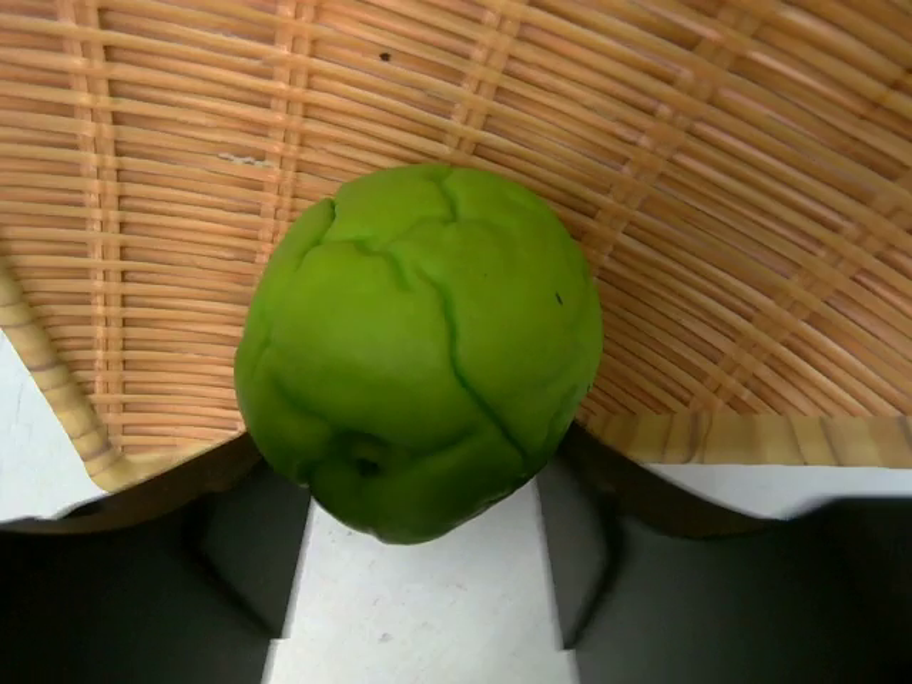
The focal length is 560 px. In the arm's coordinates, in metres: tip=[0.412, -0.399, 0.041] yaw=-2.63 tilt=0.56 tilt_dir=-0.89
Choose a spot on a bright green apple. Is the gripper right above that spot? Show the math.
Bright green apple: pixel (421, 349)
Spot straight below the gripper: (425, 410)
Error right in the image ≈ 0.008 m
Error up in the image ≈ 0.037 m
Image right, in the arm's axes = (cos(yaw), sin(yaw)) = (cos(-2.63), sin(-2.63)) = (-0.872, -0.490)
Image up, in the arm's axes = (-sin(yaw), cos(yaw)) = (0.490, -0.872)
Move = error right × image right + error up × image up = 0.008 × (-0.872, -0.490) + 0.037 × (0.490, -0.872) = (0.011, -0.036) m
Target = tip + move = (0.412, -0.399) + (0.011, -0.036) = (0.423, -0.435) m
Distance to move = √(0.011² + (-0.036)²) = 0.038 m
Lined up (within 0.02 m)? 0.038 ≥ 0.02, so no
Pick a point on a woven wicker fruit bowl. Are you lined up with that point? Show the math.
Woven wicker fruit bowl: pixel (684, 171)
Spot straight below the gripper: (425, 410)
Error right in the image ≈ 0.057 m
Error up in the image ≈ 0.061 m
Image right, in the arm's axes = (cos(yaw), sin(yaw)) = (cos(-2.63), sin(-2.63)) = (-0.872, -0.490)
Image up, in the arm's axes = (-sin(yaw), cos(yaw)) = (0.490, -0.872)
Move = error right × image right + error up × image up = 0.057 × (-0.872, -0.490) + 0.061 × (0.490, -0.872) = (-0.020, -0.081) m
Target = tip + move = (0.412, -0.399) + (-0.020, -0.081) = (0.392, -0.480) m
Distance to move = √((-0.020)² + (-0.081)²) = 0.083 m
Lined up (within 0.02 m)? 0.083 ≥ 0.02, so no
